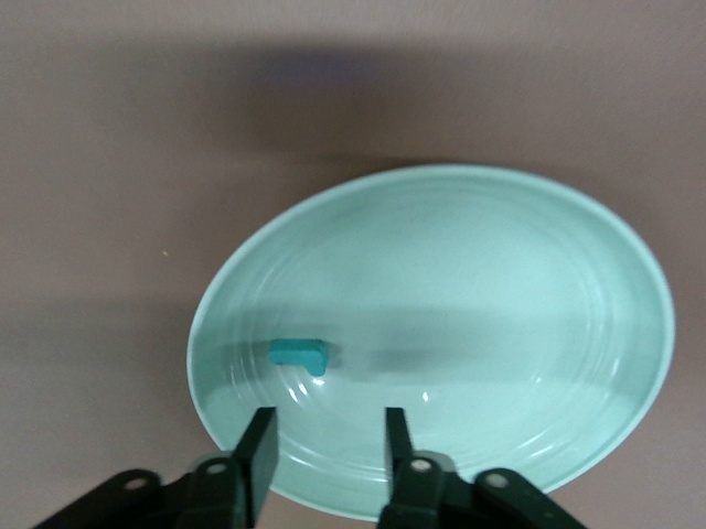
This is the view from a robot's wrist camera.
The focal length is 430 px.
camera range to the point at (355, 477) (inches): 9.0
nearer the camera, the point at (631, 370) or the point at (386, 420): point at (386, 420)
3D dist the point at (355, 477) to the point at (281, 120) (inches): 7.3
